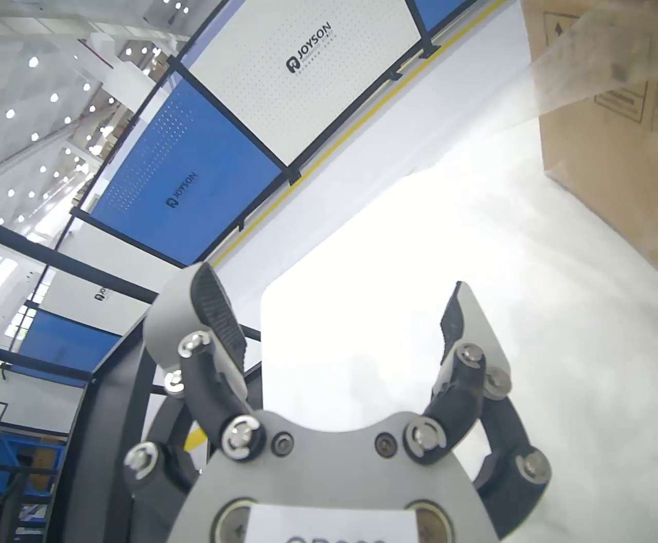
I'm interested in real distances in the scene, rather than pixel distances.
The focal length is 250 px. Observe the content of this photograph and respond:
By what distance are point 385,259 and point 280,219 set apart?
1838mm

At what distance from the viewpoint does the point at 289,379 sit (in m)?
0.33

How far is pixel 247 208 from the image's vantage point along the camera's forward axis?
231.9 cm

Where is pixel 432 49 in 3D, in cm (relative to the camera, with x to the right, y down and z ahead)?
(75.3, -173.6, 181.0)

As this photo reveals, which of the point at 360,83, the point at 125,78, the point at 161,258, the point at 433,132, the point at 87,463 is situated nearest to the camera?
the point at 87,463

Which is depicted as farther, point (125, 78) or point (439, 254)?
point (125, 78)

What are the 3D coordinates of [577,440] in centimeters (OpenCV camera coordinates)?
(15.9, 11.1, 14.4)

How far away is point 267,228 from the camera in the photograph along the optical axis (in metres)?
2.11

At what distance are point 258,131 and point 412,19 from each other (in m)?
1.41

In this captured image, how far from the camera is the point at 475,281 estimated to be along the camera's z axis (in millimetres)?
233

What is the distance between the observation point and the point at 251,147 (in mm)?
1975

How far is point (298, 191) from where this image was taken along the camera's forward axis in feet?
6.80

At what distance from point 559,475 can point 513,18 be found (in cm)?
239.9

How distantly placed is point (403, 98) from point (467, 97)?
1.785ft

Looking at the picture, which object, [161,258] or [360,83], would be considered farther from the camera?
[161,258]

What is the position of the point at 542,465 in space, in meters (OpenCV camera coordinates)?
(0.057, 0.053, 0.061)

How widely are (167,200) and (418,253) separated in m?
2.42

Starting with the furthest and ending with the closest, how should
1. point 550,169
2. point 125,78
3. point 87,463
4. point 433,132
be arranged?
point 125,78 → point 433,132 → point 87,463 → point 550,169

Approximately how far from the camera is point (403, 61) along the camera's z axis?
1847 millimetres

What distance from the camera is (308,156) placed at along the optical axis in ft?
7.06

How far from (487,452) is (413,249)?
0.20 meters

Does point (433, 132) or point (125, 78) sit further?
point (125, 78)

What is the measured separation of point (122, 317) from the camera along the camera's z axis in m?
2.59
